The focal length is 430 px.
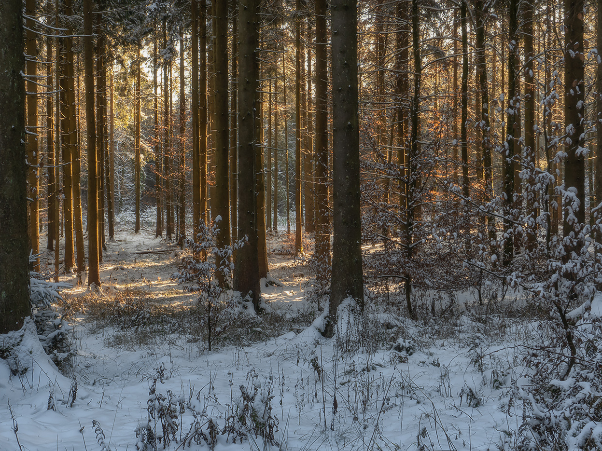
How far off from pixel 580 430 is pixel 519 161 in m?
2.17

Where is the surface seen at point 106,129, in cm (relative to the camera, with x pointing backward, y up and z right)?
(-2208, 519, -1052)

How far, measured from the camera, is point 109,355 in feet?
22.4

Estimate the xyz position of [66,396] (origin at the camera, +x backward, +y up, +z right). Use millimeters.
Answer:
(-4330, -1833, -2512)

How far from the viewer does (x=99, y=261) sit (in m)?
17.4

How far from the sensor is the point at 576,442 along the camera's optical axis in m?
2.81

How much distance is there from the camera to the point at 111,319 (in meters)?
9.33

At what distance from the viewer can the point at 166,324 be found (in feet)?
29.6

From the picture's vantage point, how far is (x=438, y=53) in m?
13.7

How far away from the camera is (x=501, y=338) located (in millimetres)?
6440

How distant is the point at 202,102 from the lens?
1559 centimetres

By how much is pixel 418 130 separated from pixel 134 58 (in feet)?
55.1

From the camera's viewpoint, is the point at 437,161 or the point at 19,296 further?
the point at 437,161

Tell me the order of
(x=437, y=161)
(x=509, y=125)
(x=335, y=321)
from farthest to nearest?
(x=509, y=125) → (x=437, y=161) → (x=335, y=321)

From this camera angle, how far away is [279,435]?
372cm

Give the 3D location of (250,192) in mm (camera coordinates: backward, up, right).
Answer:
(-9952, 768, -1197)

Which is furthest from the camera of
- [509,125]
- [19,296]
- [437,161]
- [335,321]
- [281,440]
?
[509,125]

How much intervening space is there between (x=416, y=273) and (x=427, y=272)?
21cm

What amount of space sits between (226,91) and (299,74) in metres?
7.87

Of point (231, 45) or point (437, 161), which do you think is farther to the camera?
point (231, 45)

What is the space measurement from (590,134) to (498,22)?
4.09 metres

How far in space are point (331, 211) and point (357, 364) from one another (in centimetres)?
438

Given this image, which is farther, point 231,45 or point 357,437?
point 231,45
